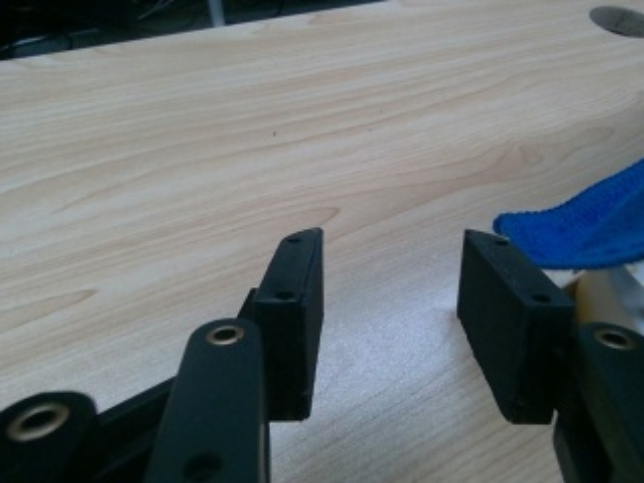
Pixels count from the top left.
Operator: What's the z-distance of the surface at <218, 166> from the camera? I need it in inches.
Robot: 8.2 in
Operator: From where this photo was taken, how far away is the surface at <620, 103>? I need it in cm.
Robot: 24.3 cm
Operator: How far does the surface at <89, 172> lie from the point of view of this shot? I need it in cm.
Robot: 20.4 cm
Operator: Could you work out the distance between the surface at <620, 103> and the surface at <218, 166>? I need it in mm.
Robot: 230 mm
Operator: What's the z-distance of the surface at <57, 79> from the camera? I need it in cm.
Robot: 25.0 cm
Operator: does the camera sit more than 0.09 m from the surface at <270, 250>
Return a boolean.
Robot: true
